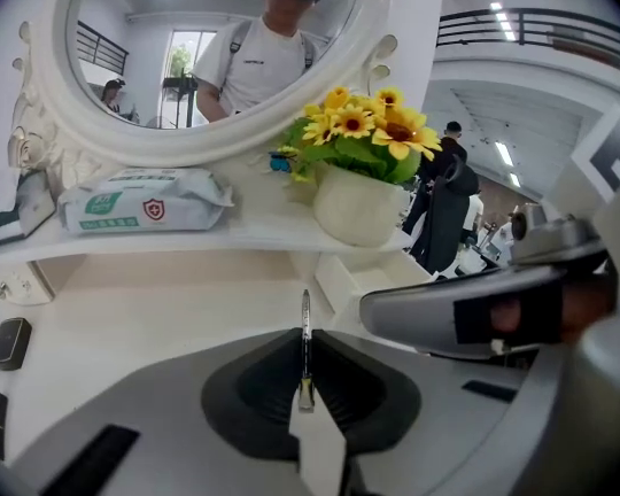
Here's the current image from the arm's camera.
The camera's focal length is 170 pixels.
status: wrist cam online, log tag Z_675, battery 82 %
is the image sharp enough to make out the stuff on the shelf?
Yes, it's a bit soft and has wide-angle distortion, but the shelf items are easy to make out.
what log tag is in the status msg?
The log tag is Z_675.
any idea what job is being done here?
It looks like a small, thin object is being handled at a white dressing table, but the exact goal isn't clear.
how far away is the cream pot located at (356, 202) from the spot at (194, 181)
~16.4 centimeters
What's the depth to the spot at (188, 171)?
~16.9 centimeters
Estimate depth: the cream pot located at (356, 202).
~18.0 centimeters
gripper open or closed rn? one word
Closed
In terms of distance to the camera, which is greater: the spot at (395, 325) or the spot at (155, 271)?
the spot at (155, 271)
